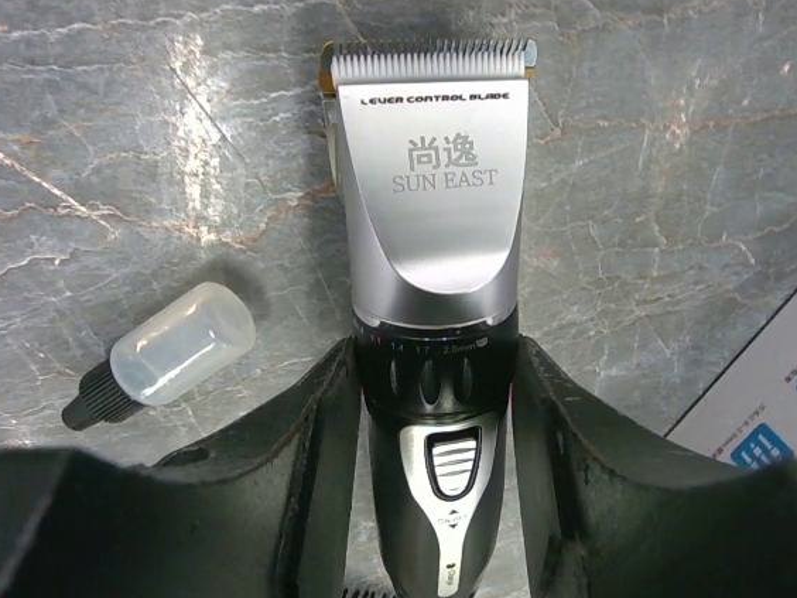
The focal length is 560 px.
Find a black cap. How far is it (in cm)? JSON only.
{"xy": [102, 400], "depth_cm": 13.7}
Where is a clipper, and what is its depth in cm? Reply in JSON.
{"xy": [426, 118], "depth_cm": 10.8}
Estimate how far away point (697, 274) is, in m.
0.172
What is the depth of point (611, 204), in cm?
15.6
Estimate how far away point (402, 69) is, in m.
0.106
